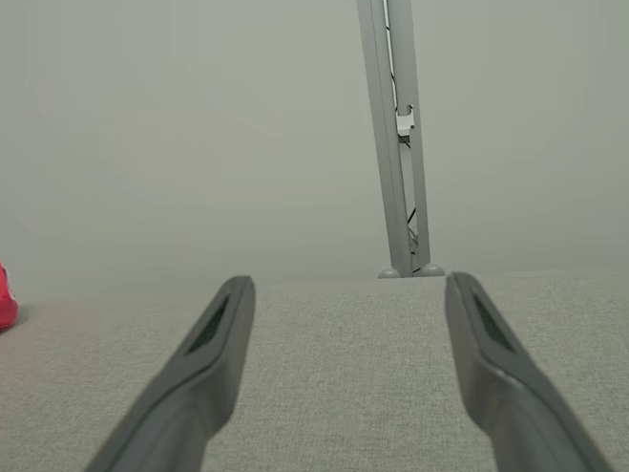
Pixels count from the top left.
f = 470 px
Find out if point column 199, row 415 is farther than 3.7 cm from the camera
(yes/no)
Yes.
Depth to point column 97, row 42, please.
75 cm.
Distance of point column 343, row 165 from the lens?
74 cm.
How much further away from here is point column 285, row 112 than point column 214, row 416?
65 cm.
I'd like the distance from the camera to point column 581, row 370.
30 cm.
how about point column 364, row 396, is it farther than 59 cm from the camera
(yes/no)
No.
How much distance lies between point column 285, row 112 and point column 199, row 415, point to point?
69 cm.
